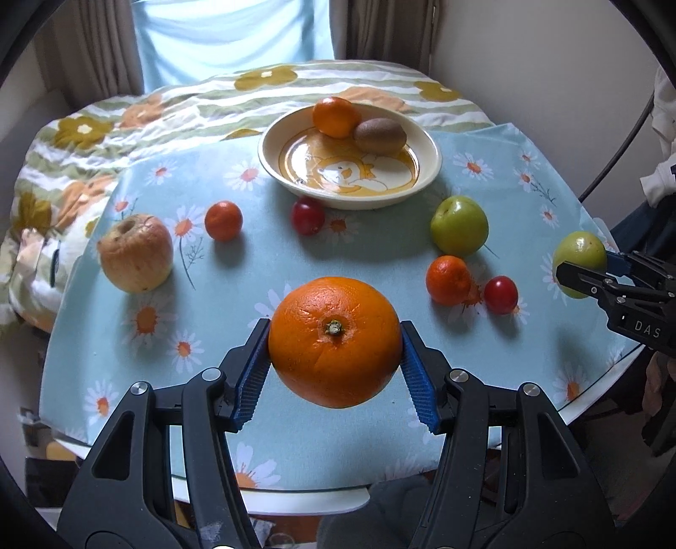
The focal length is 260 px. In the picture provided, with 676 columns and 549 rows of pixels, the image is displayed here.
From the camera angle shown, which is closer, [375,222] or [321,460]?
[321,460]

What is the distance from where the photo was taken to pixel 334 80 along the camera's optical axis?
842 millimetres

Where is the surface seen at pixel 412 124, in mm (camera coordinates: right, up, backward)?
(97, 170, -290)

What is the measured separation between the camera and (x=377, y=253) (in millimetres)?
226

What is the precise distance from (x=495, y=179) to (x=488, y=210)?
0.240 feet

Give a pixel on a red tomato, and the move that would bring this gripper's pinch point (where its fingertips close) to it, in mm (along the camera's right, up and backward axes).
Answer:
[500,295], offset (134, 4, -49)

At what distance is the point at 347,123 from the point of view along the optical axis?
0.275m

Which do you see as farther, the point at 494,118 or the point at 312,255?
the point at 494,118

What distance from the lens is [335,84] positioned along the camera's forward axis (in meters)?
0.822

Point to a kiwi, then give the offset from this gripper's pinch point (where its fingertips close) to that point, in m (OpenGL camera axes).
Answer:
[380, 135], offset (0.050, 0.172, -0.135)

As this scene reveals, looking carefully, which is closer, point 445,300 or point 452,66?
point 445,300

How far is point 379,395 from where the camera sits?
16.2cm

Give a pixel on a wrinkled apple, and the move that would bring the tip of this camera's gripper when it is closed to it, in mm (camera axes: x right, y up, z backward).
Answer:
(135,253), offset (-153, 38, -25)

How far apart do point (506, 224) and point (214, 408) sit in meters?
0.311

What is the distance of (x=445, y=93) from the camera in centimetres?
81.8

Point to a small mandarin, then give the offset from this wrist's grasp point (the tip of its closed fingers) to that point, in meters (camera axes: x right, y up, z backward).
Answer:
(223, 220), offset (-0.097, 0.067, -0.078)

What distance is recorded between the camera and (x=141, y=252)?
0.159 metres

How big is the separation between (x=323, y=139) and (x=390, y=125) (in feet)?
0.286

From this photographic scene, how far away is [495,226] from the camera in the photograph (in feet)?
0.812

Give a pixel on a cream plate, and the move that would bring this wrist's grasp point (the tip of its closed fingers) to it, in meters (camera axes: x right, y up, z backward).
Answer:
(350,202), offset (0.012, 0.080, -0.080)

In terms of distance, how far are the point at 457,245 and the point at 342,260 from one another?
3.88 inches

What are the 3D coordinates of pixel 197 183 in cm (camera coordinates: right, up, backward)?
(-16.6, 9.0, -27.3)
